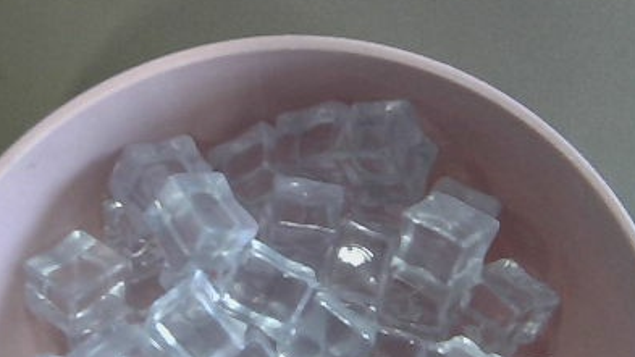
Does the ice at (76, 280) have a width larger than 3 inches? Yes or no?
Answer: no
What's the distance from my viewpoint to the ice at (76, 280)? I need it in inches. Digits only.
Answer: 9.1
